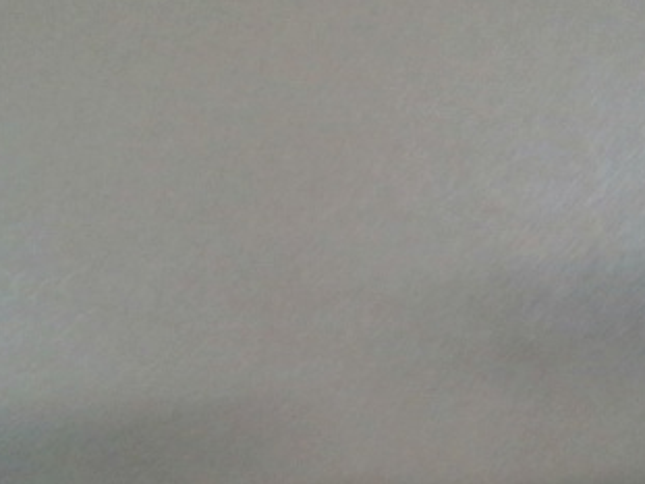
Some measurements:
the spot at pixel (179,366) camera distance = 20.1 cm
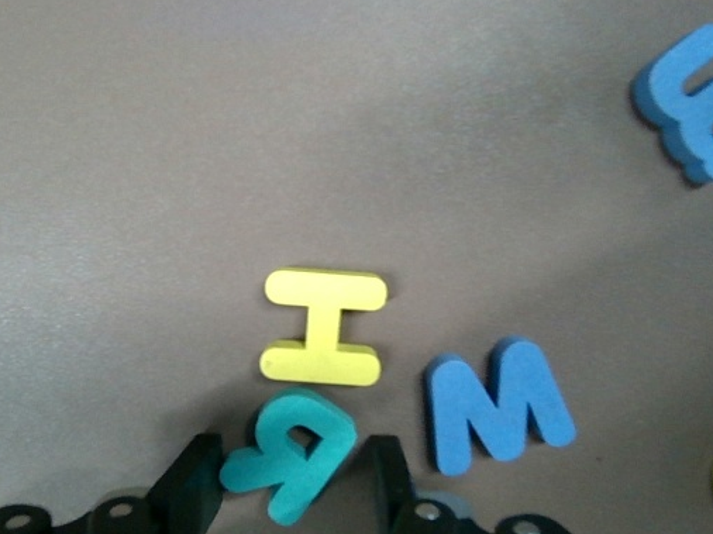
the spot at pixel (579,166) camera distance = 15.3 cm
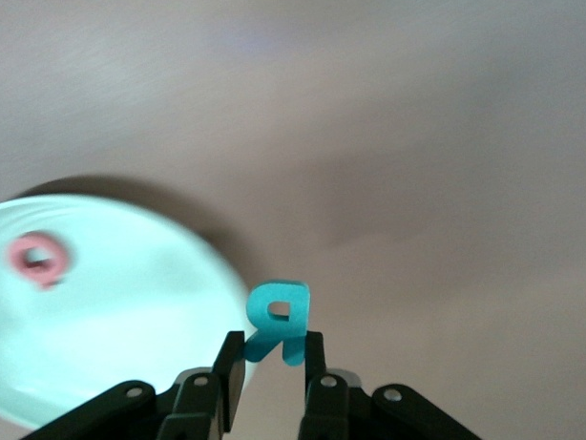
the spot at pixel (374,126) camera distance = 21.3 cm
